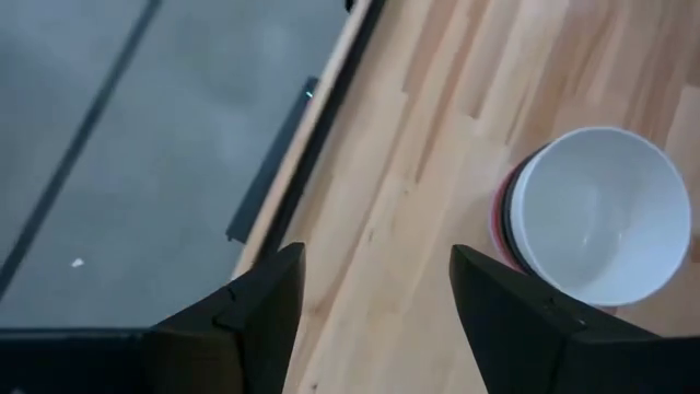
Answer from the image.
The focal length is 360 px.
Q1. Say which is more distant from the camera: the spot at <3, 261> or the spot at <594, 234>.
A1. The spot at <3, 261>

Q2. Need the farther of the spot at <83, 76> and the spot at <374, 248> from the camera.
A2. The spot at <83, 76>

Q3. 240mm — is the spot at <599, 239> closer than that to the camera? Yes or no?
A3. No

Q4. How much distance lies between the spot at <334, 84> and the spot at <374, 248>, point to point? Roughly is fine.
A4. 237mm

